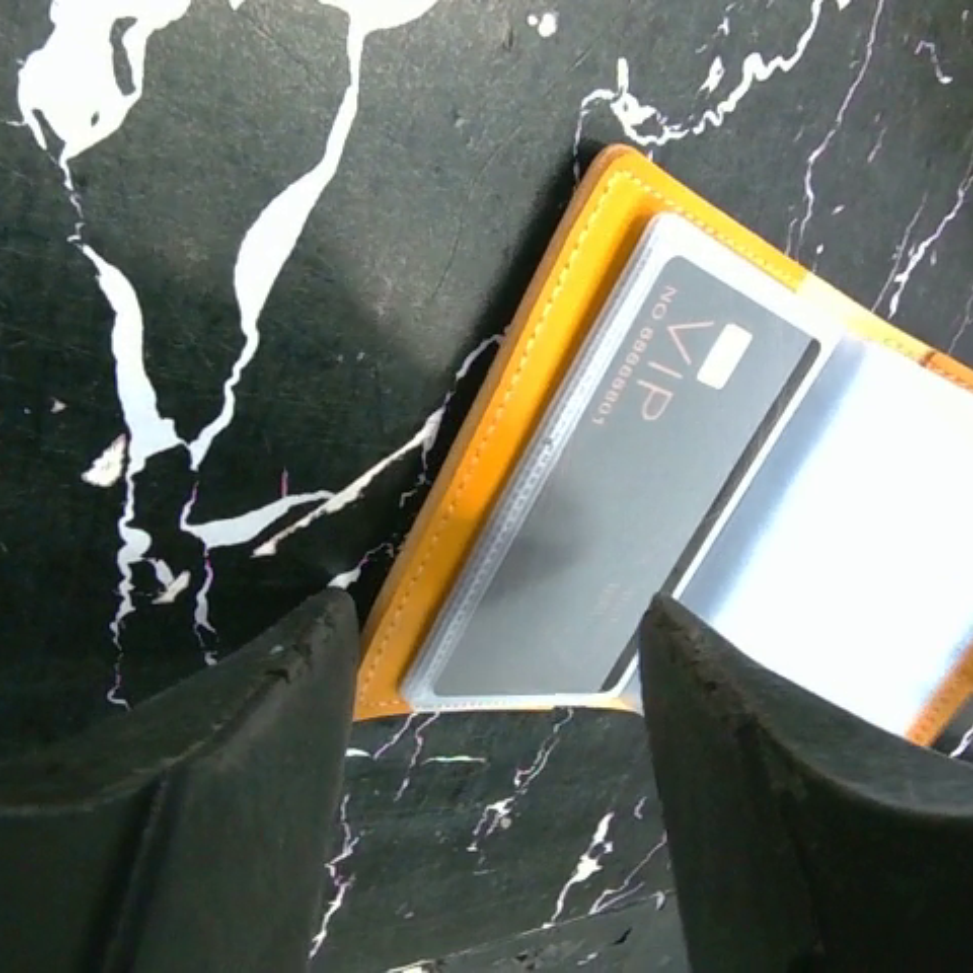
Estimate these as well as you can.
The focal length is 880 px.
The card holder seen at <627, 191> sits 69 millimeters from the gripper's fingertips.
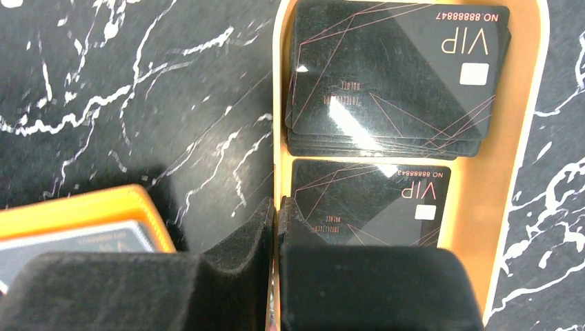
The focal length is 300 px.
The black credit card seen at <370, 203> sits 46 millimeters from the gripper's fingertips.
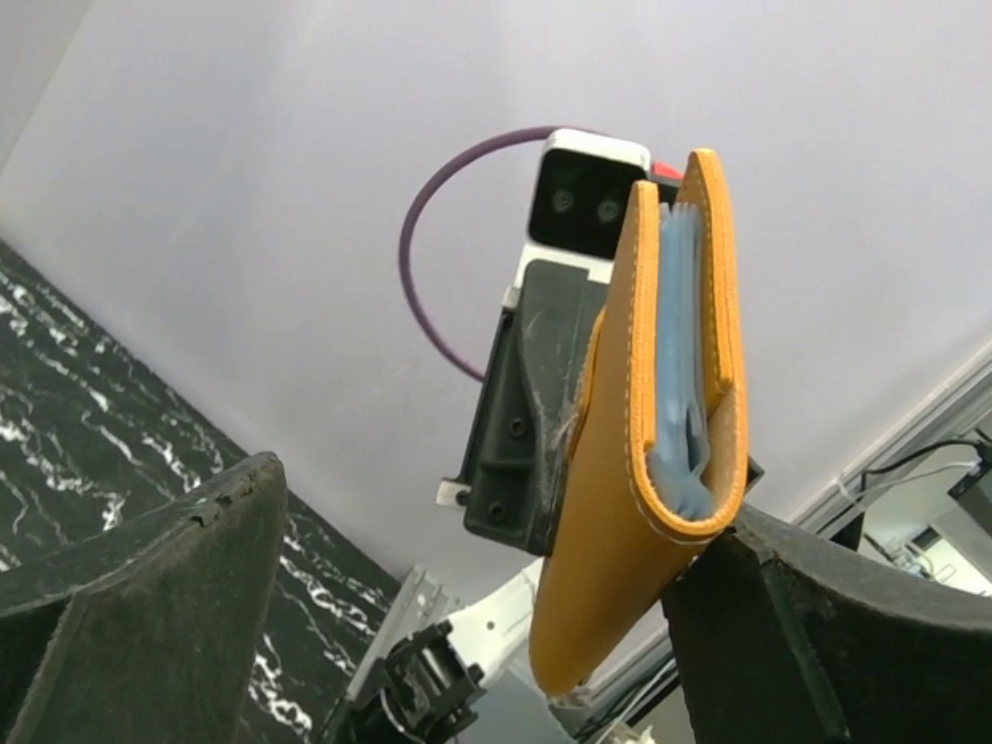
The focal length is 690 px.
The wallet sits 57 millimeters from the gripper's fingertips.
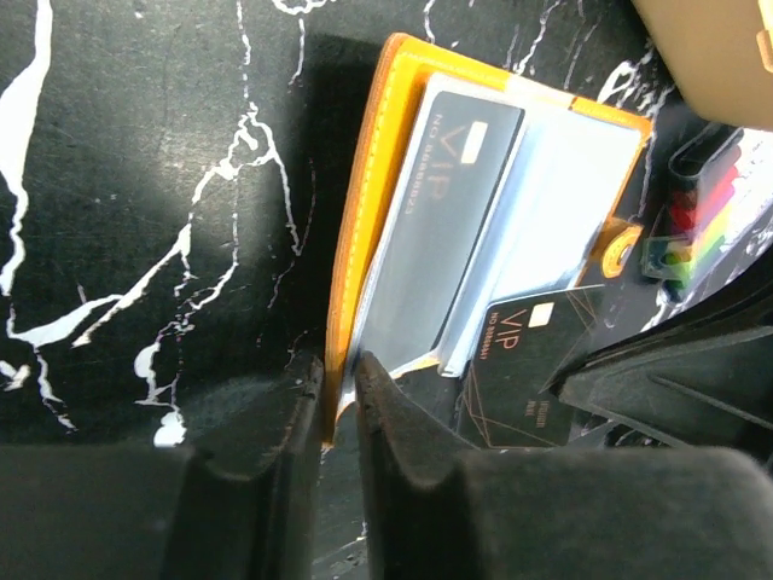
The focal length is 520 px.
The black credit card seen at <538, 326> sits 103 millimeters from the gripper's fingertips.
